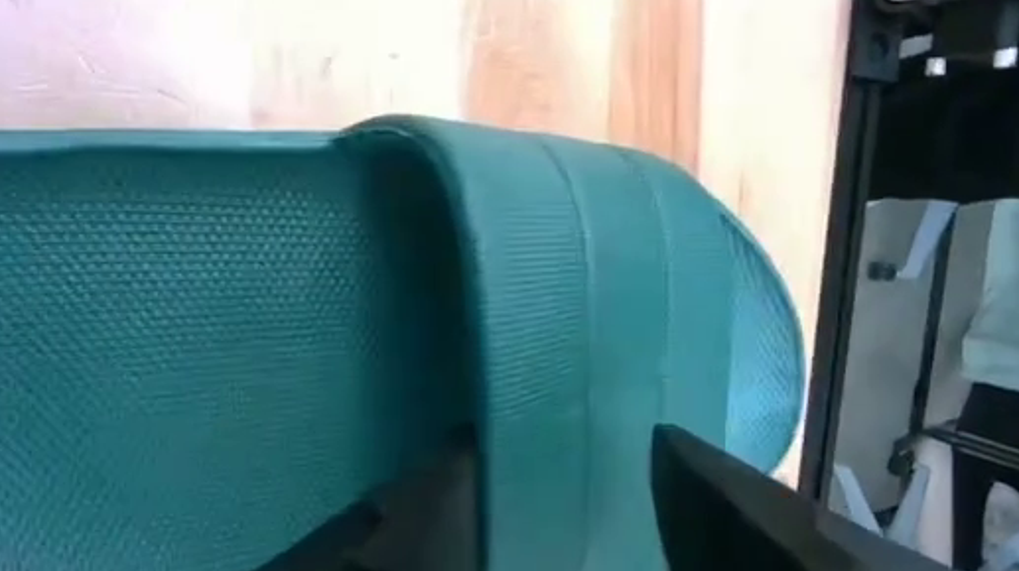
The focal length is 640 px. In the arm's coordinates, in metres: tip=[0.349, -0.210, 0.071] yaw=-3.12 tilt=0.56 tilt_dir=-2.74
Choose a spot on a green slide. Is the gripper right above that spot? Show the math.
Green slide: pixel (203, 319)
Spot straight below the gripper: (569, 448)
Error right in the image ≈ -0.055 m
Error up in the image ≈ 0.023 m
Image right, in the arm's axes = (cos(yaw), sin(yaw)) = (cos(-3.12), sin(-3.12)) = (-1.000, -0.022)
Image up, in the arm's axes = (-sin(yaw), cos(yaw)) = (0.022, -1.000)
Move = error right × image right + error up × image up = -0.055 × (-1.000, -0.022) + 0.023 × (0.022, -1.000) = (0.056, -0.022) m
New position = tip + move = (0.349, -0.210) + (0.056, -0.022) = (0.405, -0.232) m
Length of the move = √(0.056² + (-0.022)²) = 0.060 m
Lined up (within 0.02 m)? 0.060 ≥ 0.02, so no
